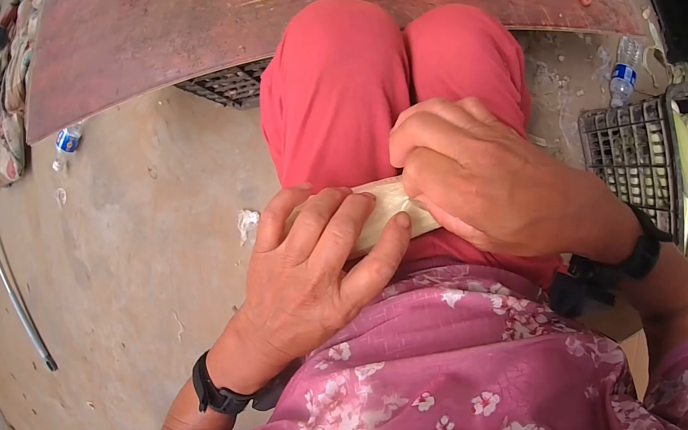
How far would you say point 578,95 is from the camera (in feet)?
1.897

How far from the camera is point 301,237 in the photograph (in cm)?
19.8

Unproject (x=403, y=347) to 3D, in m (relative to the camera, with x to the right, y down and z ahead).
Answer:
(0.039, 0.092, 0.216)

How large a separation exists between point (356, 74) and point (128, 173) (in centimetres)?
68.2

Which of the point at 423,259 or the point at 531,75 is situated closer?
the point at 423,259

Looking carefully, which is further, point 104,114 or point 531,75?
point 104,114

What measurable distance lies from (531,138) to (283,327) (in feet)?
1.981

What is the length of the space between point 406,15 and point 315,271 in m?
0.289

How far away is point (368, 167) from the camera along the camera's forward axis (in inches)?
10.31

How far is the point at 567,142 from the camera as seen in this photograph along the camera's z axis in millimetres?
594

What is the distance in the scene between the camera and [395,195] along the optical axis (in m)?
0.232

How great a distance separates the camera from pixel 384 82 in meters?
0.233

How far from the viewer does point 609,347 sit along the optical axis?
6.83 inches

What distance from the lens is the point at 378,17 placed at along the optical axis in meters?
0.216

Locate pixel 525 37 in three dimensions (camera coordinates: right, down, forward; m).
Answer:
(0.380, -0.378, 0.563)

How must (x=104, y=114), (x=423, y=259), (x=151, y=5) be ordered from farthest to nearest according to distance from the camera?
(x=104, y=114) → (x=151, y=5) → (x=423, y=259)

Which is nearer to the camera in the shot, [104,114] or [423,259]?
[423,259]

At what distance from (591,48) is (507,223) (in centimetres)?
75.2

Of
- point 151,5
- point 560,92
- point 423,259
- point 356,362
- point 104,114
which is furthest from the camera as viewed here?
point 104,114

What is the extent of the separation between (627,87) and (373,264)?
79.0cm

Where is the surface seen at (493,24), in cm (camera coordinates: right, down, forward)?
(12.3, -16.1, 23.0)

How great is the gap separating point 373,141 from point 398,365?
16.3 cm

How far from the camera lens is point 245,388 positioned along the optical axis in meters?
0.238
